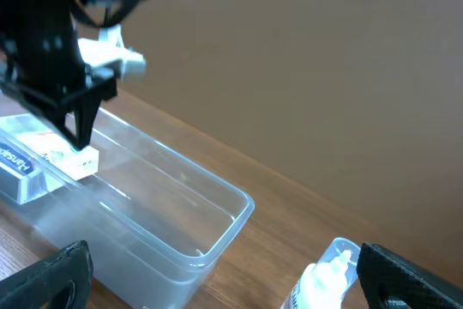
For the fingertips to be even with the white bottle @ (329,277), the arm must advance 0.088 m.
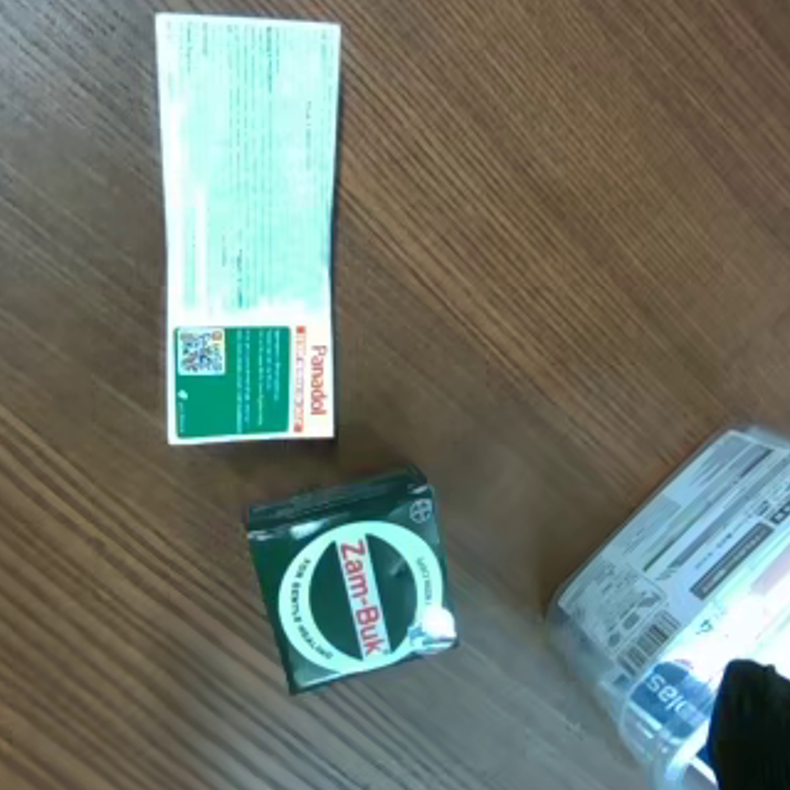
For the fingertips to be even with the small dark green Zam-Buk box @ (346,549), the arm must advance 0.142 m.
